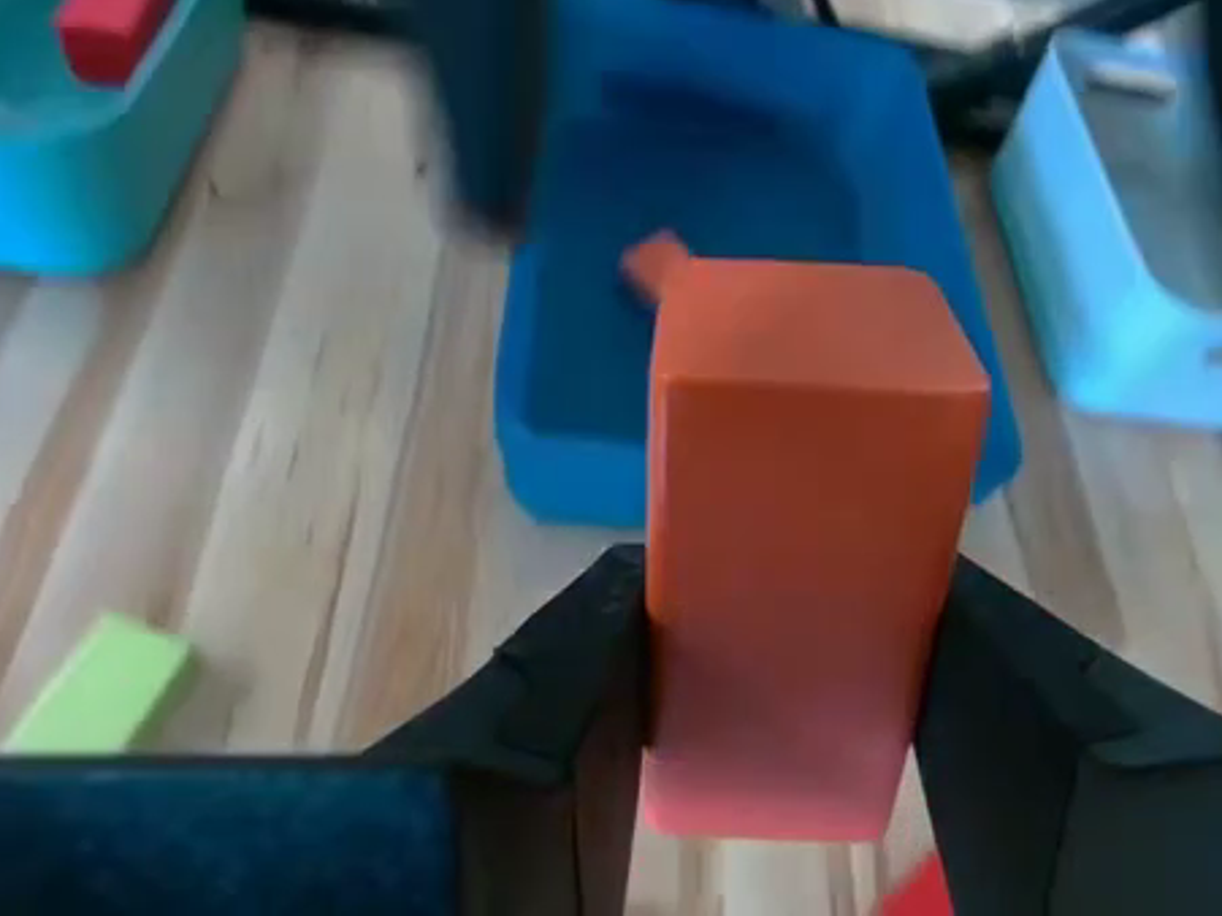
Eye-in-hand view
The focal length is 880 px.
open gripper how much for the orange block seen at (816, 372), in cm? Number only.
=> 2.9
What is the length of the orange block seen at (816, 372) at its widest or tallest, whichever is longer, in cm? Number only.
=> 6.5
In this image, which is closer: the small teal bin seen at (52, 155) or the orange block seen at (816, 372)?
=> orange block
